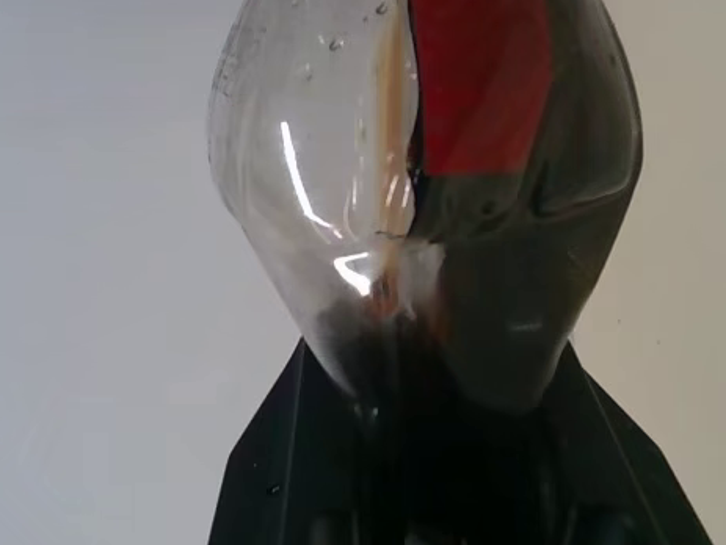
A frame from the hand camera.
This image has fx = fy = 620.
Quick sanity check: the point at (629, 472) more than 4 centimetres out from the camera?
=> Yes
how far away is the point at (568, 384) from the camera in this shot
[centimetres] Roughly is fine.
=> I'd estimate 7 centimetres.
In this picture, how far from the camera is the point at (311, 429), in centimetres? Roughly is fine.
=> Around 6 centimetres.
